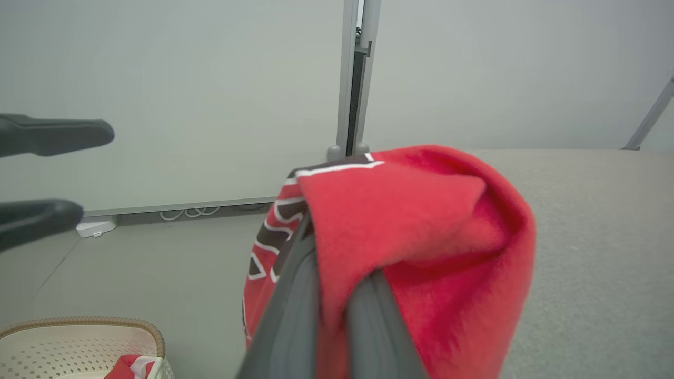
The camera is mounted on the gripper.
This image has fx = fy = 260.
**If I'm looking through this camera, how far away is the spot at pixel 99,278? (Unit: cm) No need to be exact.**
61

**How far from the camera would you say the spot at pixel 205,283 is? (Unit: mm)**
615

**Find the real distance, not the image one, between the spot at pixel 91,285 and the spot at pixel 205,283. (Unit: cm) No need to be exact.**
27

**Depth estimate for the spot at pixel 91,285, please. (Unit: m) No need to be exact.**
0.59

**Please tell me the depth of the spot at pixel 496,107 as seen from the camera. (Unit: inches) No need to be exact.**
30

